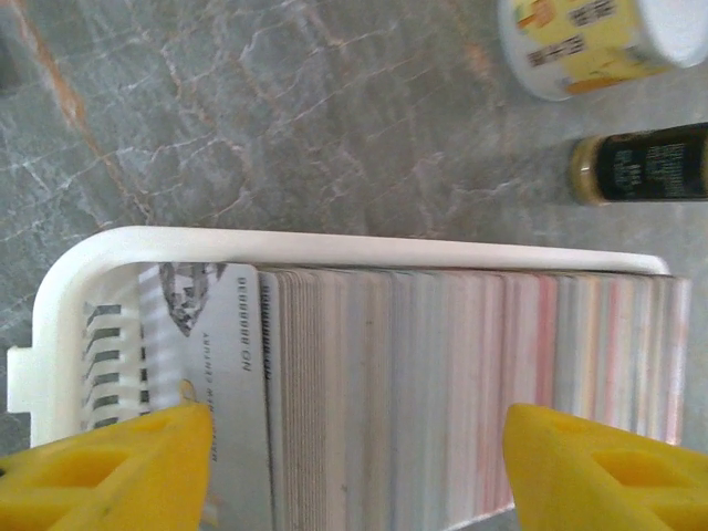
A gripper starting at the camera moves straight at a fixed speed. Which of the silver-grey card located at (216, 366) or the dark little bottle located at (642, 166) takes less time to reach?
the silver-grey card
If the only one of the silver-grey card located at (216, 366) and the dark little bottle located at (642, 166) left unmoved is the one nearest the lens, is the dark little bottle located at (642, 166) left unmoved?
no
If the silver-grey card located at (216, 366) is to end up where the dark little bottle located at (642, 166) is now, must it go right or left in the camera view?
right
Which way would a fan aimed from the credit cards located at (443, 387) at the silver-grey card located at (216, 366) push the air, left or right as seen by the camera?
left
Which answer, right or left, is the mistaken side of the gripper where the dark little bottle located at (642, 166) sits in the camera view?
left
